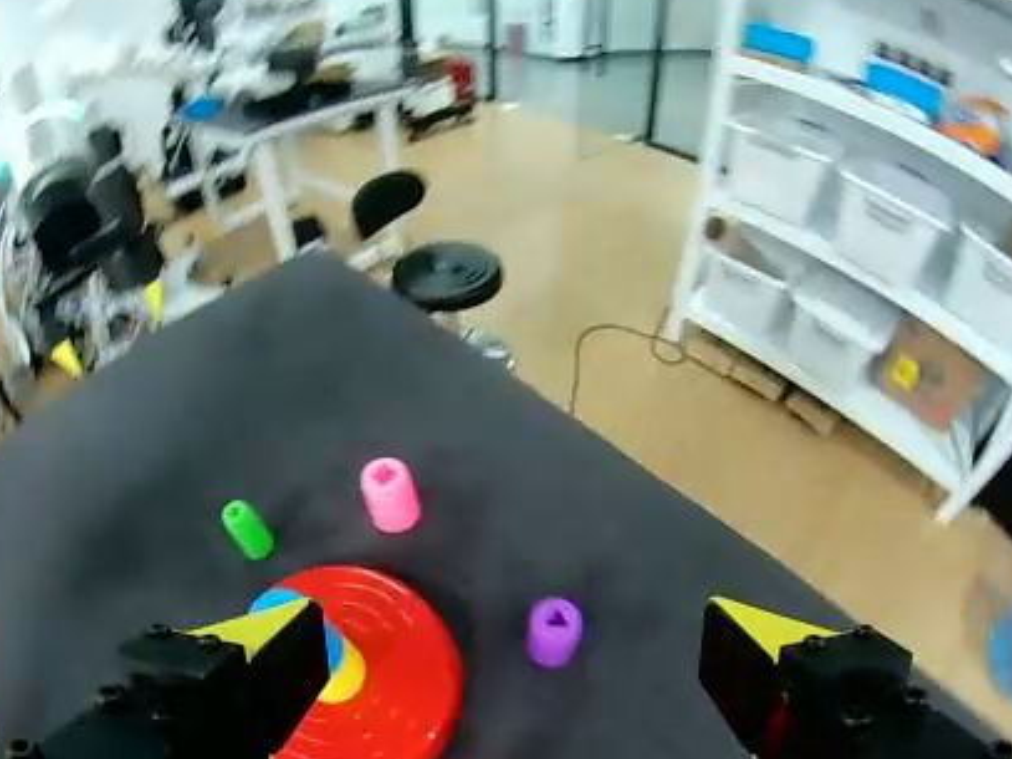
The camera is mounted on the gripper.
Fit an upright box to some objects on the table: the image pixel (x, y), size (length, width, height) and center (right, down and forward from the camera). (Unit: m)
1. purple cylinder: [555, 625], [0.033, 0.032, 0.051], [0.031, 0.173, 0.322] m
2. green cylinder: [252, 536], [0.036, 0.023, 0.053], [-0.210, 0.122, 0.376] m
3. pink cylinder: [389, 491], [0.038, 0.034, 0.055], [-0.090, 0.095, 0.404] m

